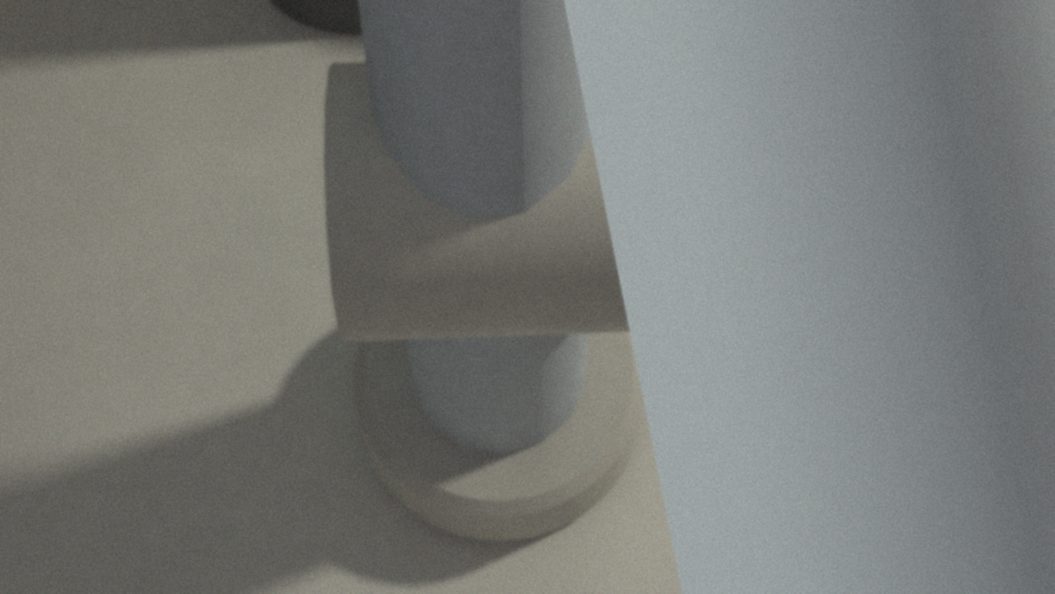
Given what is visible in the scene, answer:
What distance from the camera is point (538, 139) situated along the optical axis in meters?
0.406

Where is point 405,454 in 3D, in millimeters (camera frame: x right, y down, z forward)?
(-39, 50, 560)

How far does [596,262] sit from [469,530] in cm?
17.2

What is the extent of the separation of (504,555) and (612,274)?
18.1 centimetres

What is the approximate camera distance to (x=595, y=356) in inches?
22.59

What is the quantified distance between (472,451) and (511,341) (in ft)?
0.300

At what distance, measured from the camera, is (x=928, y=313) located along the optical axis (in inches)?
5.96

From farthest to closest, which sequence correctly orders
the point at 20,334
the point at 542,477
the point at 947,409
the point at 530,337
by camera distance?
the point at 20,334
the point at 542,477
the point at 530,337
the point at 947,409

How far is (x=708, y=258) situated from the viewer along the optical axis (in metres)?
0.160

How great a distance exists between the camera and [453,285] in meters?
0.430

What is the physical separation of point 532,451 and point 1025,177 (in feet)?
1.362

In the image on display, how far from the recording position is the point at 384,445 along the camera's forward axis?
562mm

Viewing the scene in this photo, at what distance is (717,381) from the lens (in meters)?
0.162

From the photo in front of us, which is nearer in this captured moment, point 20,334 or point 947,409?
point 947,409

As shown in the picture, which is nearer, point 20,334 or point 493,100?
point 493,100

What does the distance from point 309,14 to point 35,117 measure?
4.23 inches

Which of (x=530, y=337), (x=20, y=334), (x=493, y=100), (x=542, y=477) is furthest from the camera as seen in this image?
(x=20, y=334)

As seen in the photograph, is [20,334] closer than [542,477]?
No

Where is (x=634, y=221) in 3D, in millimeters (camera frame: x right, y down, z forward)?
(10, -7, 169)

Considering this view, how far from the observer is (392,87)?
40.1cm

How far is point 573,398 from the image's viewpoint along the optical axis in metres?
0.555

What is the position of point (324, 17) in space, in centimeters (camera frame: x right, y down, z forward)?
(-7.5, -10.3, 65.4)

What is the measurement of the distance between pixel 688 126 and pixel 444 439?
0.410 m
